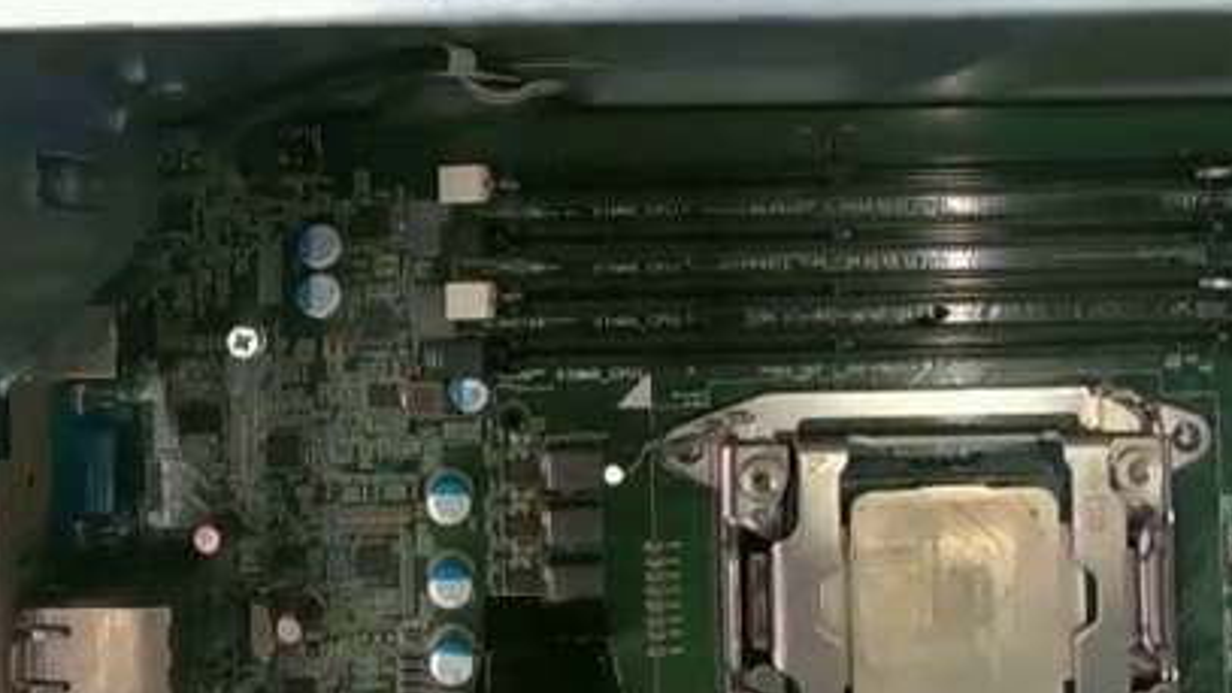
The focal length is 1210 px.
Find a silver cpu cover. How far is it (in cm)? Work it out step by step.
Location: (945, 558)
Endpoints: (725, 599), (1173, 588)
Size in the image = sqrt((1173 - 725)**2 + (599 - 588)**2) = 448 px
True size ~ 8.2 cm
Depth = focal length * true size / size in the image = 1210 * 8.2 / 448 = 22.1 cm
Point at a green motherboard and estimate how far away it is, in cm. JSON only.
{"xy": [355, 407], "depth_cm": 22.3}
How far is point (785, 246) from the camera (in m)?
0.223
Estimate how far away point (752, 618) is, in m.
0.218
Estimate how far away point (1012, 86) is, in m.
0.211
